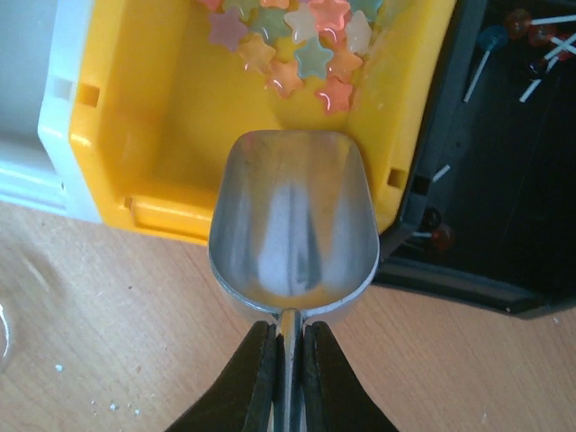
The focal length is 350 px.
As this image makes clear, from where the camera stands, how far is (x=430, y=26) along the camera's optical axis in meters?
0.13

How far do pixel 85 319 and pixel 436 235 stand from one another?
0.22 m

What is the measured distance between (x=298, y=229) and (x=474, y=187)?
15.1cm

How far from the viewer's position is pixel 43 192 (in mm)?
159

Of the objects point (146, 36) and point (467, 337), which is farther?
point (467, 337)

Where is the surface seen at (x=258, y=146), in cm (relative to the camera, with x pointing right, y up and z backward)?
(-1.3, 3.0, -15.2)

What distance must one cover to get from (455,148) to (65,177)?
20.7 cm

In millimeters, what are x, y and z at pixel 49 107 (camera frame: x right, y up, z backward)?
(-83, 37, -120)

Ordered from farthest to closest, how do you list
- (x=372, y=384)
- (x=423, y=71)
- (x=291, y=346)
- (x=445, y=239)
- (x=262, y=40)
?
(x=372, y=384) → (x=445, y=239) → (x=262, y=40) → (x=423, y=71) → (x=291, y=346)

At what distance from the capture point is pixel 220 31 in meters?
0.19

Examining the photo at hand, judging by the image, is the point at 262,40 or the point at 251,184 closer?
the point at 251,184

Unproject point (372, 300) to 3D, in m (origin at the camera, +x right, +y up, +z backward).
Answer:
(0.054, -0.055, -0.228)

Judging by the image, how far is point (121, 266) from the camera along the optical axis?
21.0cm

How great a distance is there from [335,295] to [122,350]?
17.5cm

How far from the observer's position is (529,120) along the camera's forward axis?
0.704ft

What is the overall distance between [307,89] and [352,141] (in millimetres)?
64

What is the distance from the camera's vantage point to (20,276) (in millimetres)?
205

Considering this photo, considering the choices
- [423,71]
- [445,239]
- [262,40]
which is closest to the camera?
[423,71]

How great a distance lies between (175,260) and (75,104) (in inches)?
4.45

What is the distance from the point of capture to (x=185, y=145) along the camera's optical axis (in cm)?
19.8

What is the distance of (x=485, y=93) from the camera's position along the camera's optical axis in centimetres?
21.0

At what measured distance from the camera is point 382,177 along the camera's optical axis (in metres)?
0.14

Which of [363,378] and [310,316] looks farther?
[363,378]
